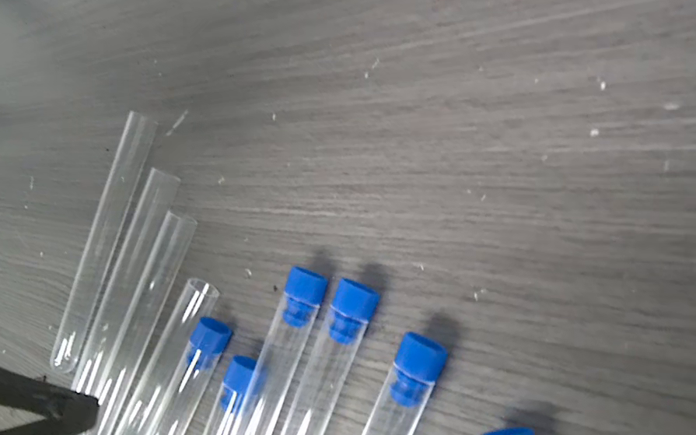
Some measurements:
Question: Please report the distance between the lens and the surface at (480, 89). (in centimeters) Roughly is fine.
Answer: 19 cm

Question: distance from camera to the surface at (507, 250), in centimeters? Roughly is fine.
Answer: 17 cm

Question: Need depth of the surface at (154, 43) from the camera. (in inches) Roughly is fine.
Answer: 15 in

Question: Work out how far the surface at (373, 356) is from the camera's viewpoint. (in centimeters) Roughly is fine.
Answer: 19 cm

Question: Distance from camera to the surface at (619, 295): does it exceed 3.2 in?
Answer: Yep

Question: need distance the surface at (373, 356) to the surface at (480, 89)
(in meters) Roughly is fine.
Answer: 0.10 m

